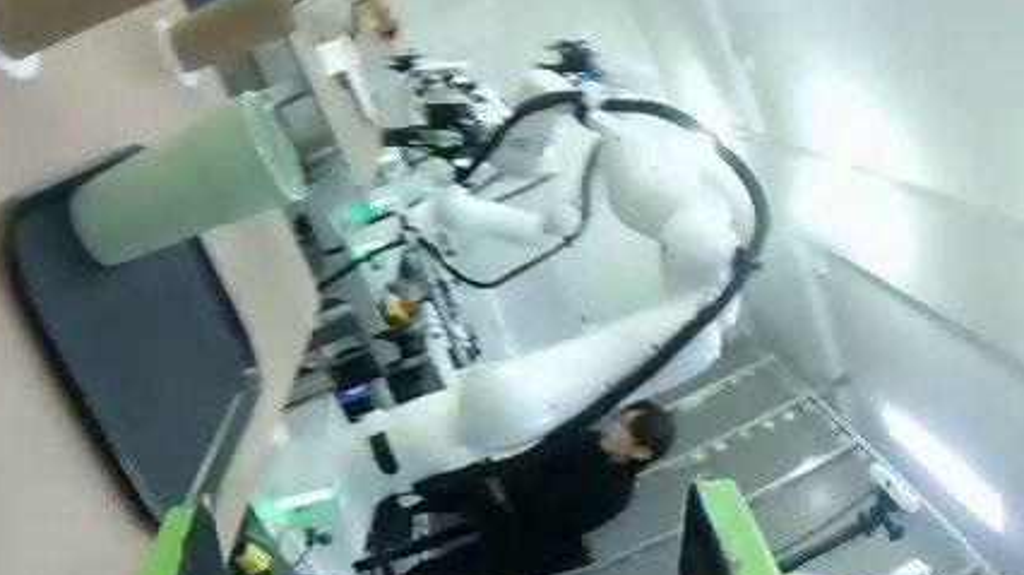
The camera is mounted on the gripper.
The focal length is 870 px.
The real width of the mint cup is roughly 7.1 centimeters.
Lengthwise, the mint cup comes in at around 17.5 centimeters.
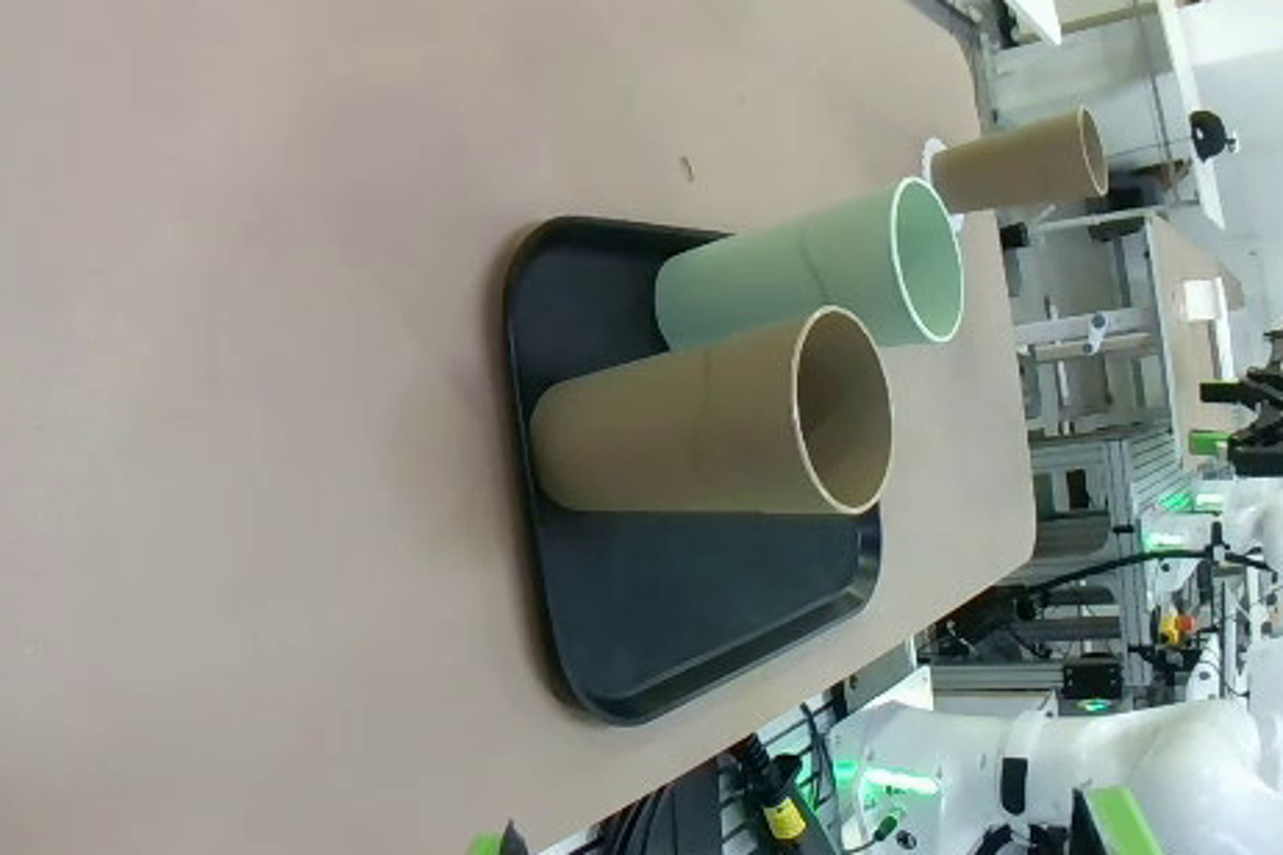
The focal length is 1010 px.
The real width of the tan cup located at (x=765, y=417) is roughly 6.9 centimeters.
Lengthwise, the tan cup located at (x=765, y=417) comes in at around 16.9 centimeters.
